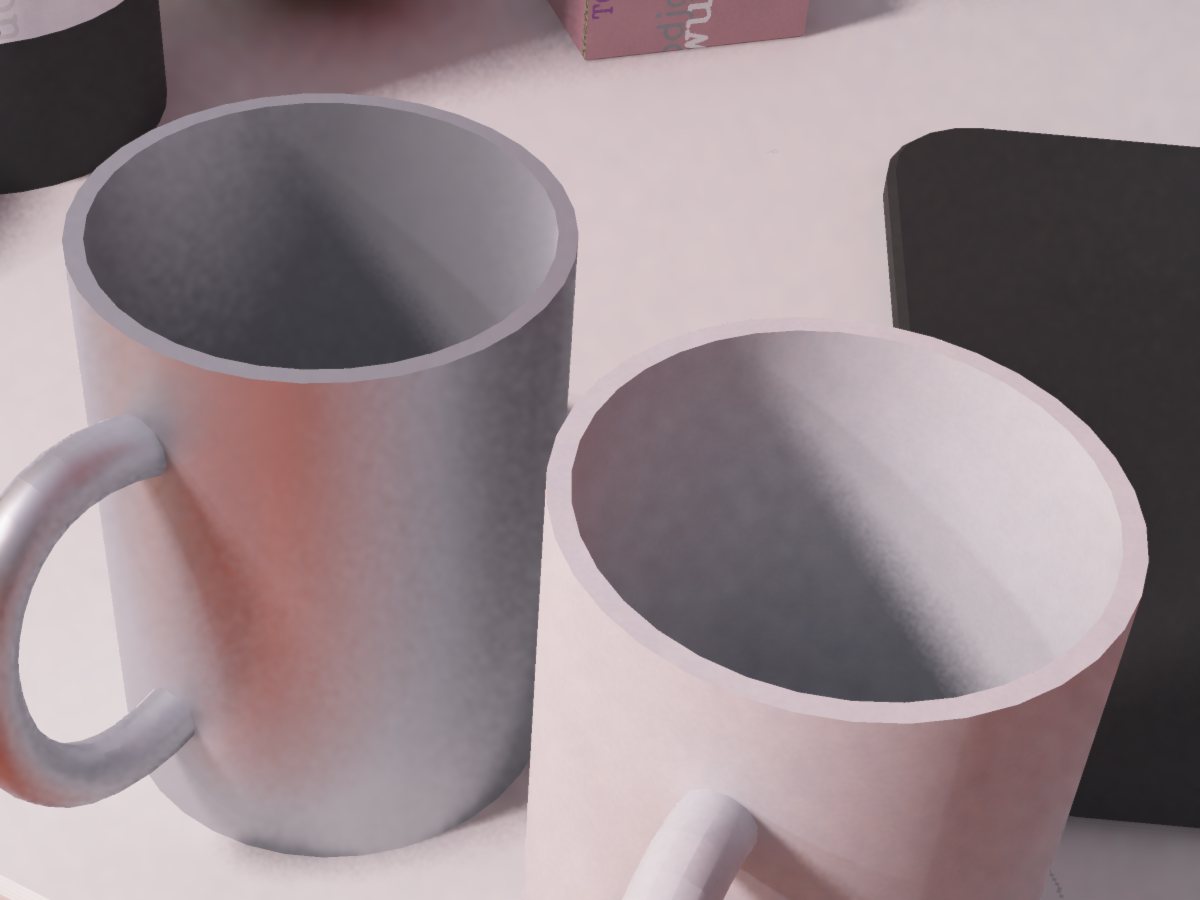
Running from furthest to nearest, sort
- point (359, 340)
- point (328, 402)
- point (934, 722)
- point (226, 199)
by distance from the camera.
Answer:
point (359, 340) → point (226, 199) → point (328, 402) → point (934, 722)

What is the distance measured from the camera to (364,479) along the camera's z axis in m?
0.28

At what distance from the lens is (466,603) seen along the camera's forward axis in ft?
1.00

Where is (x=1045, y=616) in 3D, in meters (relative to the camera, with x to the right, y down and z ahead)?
(0.060, 0.022, 0.266)

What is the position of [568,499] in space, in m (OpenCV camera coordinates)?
(-0.004, 0.006, 0.236)

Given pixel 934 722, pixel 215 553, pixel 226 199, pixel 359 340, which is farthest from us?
pixel 359 340

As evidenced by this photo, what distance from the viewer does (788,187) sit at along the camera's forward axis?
0.50m

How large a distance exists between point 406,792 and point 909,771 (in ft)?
0.42

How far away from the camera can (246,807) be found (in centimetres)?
32.6

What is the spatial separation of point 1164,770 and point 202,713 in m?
0.17

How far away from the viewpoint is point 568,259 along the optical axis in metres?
0.29

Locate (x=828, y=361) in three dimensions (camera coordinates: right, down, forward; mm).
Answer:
(31, -12, 268)

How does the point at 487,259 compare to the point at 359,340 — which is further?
the point at 359,340

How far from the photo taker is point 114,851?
33.0 cm

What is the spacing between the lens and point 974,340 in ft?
1.43

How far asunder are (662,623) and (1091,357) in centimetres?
17.8

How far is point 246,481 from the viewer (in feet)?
0.91

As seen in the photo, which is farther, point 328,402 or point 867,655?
point 867,655

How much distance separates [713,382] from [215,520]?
76 mm

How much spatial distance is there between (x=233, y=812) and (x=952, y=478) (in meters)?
0.14

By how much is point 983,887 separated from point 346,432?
10.4cm

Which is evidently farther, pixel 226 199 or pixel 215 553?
pixel 226 199

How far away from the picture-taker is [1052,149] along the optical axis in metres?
0.50
